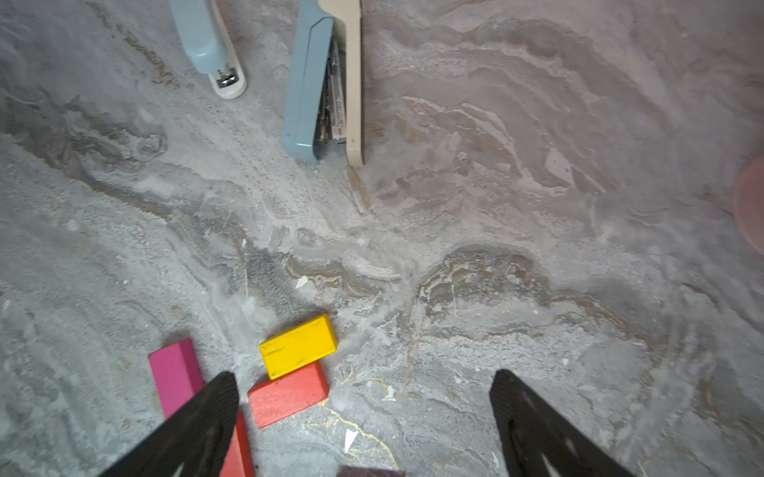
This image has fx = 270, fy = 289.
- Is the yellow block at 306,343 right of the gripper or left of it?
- Left, that's it.
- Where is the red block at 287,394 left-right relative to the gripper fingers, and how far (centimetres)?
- It's 6.6 centimeters left.
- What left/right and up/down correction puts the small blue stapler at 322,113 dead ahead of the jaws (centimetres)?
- Jog 3.9 centimeters left and 7.4 centimeters up.
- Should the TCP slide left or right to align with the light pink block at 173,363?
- It's left for the light pink block at 173,363.
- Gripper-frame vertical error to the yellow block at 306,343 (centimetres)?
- It's 8.4 centimeters down.
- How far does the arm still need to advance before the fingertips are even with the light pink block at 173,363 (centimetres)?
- Around 8.9 centimeters forward.
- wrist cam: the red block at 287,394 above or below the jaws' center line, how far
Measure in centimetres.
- Target offset 11.7 centimeters down.
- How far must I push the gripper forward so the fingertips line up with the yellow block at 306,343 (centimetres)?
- 9.6 centimeters forward.
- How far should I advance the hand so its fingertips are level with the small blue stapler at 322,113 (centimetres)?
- 17.8 centimeters forward.
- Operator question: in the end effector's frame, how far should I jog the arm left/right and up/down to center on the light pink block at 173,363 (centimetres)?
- Shift 16.0 centimeters left and 9.8 centimeters down.
